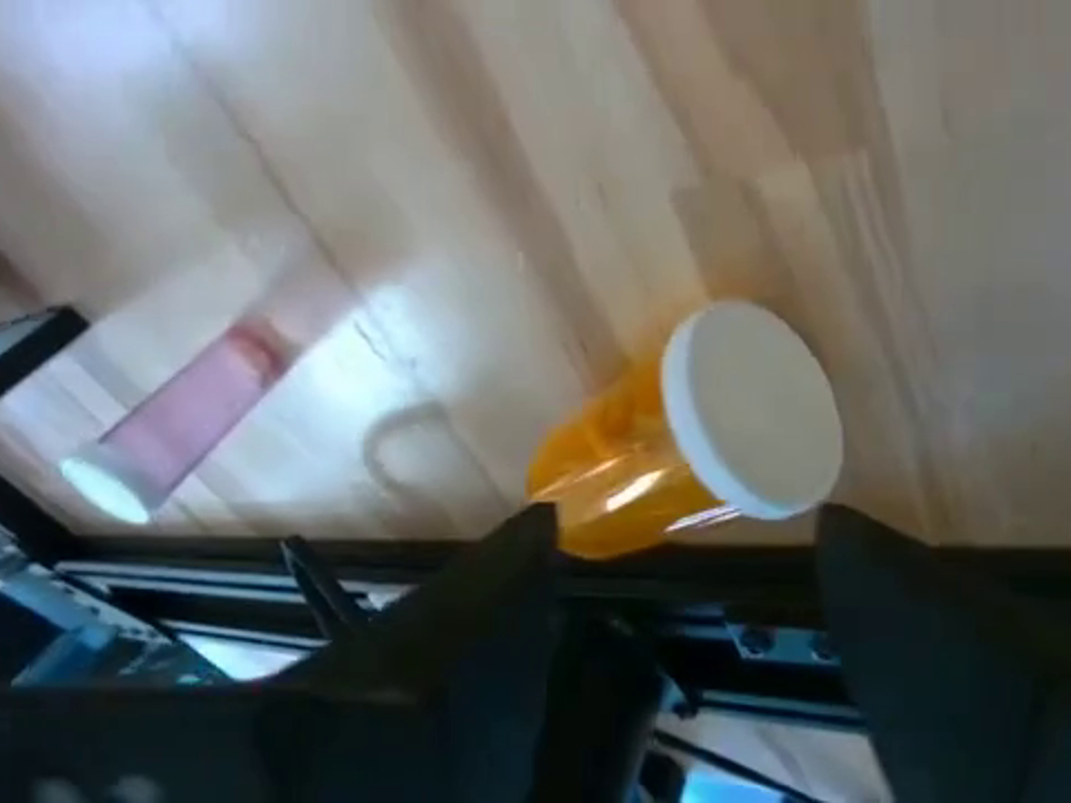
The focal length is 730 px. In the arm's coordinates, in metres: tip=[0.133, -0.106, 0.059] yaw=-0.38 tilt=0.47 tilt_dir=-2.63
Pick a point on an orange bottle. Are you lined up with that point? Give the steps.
Orange bottle: pixel (699, 447)
Going straight down, the gripper lands at: (762, 312)
Offset right in the picture ≈ -0.005 m
Offset up in the picture ≈ -0.009 m
Picture right, in the arm's axes = (cos(yaw), sin(yaw)) = (cos(-0.38), sin(-0.38)) = (0.929, -0.371)
Picture up, in the arm's axes = (-sin(yaw), cos(yaw)) = (0.371, 0.929)
Move = offset right · picture right + offset up · picture up = -0.005 · (0.929, -0.371) + (-0.009) · (0.371, 0.929) = (-0.008, -0.007) m
Goal = tip + move = (0.133, -0.106) + (-0.008, -0.007) = (0.125, -0.113) m
Distance to move = √((-0.008)² + (-0.007)²) = 0.011 m
Lined up (within 0.02 m)? 0.011 < 0.02, so yes
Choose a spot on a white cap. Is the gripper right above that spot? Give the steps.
White cap: pixel (748, 400)
Going straight down, the gripper lands at: (762, 312)
Offset right in the picture ≈ 0.002 m
Offset up in the picture ≈ -0.010 m
Picture right, in the arm's axes = (cos(yaw), sin(yaw)) = (cos(-0.38), sin(-0.38)) = (0.929, -0.371)
Picture up, in the arm's axes = (-sin(yaw), cos(yaw)) = (0.371, 0.929)
Move = offset right · picture right + offset up · picture up = 0.002 · (0.929, -0.371) + (-0.010) · (0.371, 0.929) = (-0.002, -0.010) m
Goal = tip + move = (0.133, -0.106) + (-0.002, -0.010) = (0.131, -0.116) m
Distance to move = √((-0.002)² + (-0.010)²) = 0.010 m
Lined up (within 0.02 m)? 0.010 < 0.02, so yes
